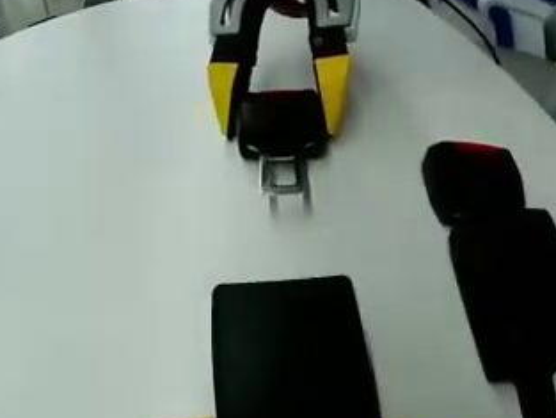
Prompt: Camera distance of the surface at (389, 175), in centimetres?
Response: 21.1 centimetres or so.

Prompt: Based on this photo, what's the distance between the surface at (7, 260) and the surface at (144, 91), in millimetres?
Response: 182 millimetres or so.

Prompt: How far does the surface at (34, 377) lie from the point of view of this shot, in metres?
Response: 0.131 metres from the camera.

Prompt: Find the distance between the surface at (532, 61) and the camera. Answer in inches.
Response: 42.7 inches, roughly.

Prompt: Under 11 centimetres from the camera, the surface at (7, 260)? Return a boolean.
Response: false

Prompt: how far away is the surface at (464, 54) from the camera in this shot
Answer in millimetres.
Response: Its depth is about 354 millimetres.

